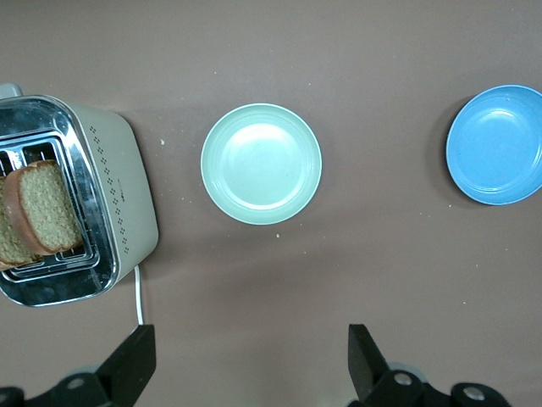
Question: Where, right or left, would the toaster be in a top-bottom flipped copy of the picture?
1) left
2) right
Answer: 1

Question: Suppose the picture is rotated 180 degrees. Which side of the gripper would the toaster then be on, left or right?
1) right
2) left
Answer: 1

